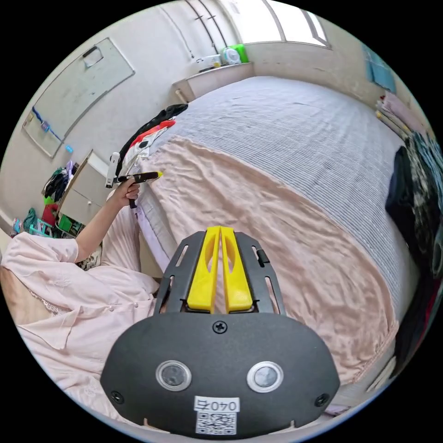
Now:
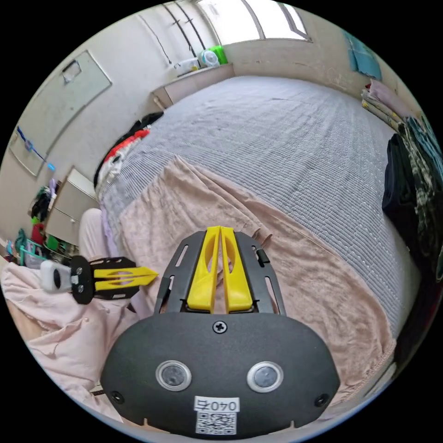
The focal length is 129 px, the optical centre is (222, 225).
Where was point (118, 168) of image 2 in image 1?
[147, 153]
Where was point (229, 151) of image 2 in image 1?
[260, 147]
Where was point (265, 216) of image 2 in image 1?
[293, 201]
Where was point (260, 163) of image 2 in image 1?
[287, 160]
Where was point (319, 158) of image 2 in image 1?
[334, 161]
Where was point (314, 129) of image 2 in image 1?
[331, 135]
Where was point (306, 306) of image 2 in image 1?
[326, 269]
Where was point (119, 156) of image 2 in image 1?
[146, 142]
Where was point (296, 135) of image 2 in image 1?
[316, 139]
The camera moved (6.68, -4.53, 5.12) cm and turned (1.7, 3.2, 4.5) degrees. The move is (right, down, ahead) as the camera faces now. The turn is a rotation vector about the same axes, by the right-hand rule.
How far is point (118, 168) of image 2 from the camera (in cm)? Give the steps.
In image 1: (147, 153)
Lens distortion: too large to triangulate
Estimated depth ≈ 50.2 cm
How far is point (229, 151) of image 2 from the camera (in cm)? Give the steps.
In image 1: (260, 147)
Lens distortion: too large to triangulate
Estimated depth ≈ 34.6 cm
